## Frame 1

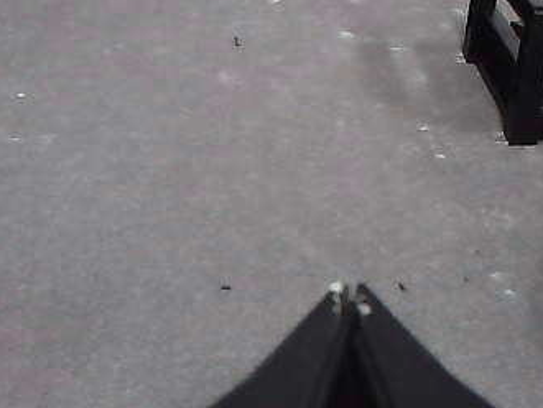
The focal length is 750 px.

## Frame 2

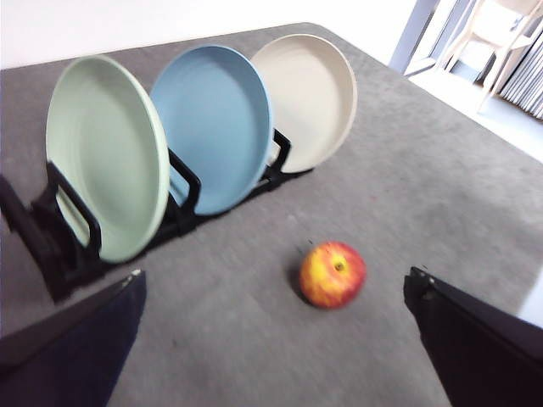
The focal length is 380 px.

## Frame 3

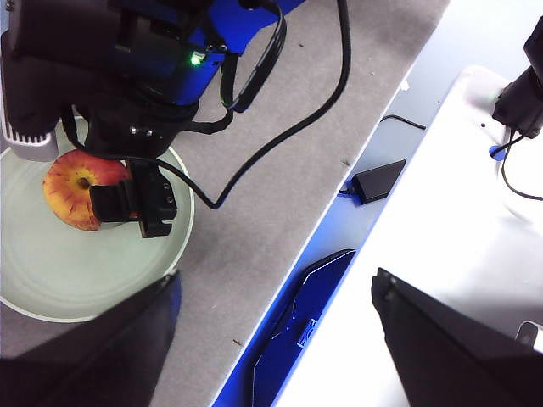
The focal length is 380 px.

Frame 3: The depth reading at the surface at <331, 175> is 42.0cm.
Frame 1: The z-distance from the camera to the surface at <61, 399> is 26.5cm.
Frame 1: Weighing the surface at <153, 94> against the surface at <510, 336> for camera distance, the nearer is the surface at <510, 336>.
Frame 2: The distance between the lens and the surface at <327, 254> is 42.9cm.
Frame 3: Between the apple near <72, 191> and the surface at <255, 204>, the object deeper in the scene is the surface at <255, 204>.
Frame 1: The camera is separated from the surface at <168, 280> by 31.1cm.
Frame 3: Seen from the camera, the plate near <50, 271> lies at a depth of 36.0cm.
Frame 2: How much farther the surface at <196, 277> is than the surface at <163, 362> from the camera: 7.4cm.
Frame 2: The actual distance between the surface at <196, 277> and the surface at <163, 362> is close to 10.1cm.
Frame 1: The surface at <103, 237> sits 33.3cm from the camera.
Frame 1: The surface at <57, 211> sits 34.9cm from the camera.
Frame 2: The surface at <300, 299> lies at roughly 45.6cm from the camera.
